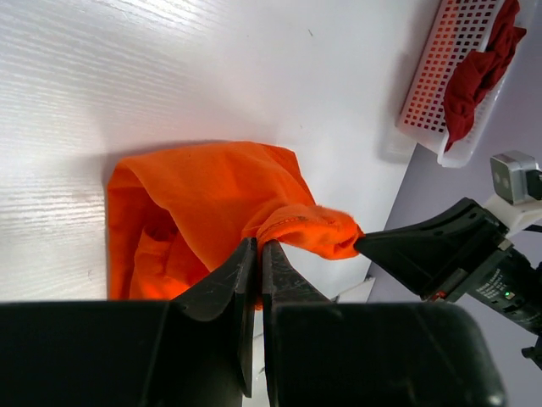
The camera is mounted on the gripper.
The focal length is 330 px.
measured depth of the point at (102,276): 30cm
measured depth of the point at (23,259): 25cm
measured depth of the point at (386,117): 59cm
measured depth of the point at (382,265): 34cm
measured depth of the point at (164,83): 27cm
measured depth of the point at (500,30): 48cm
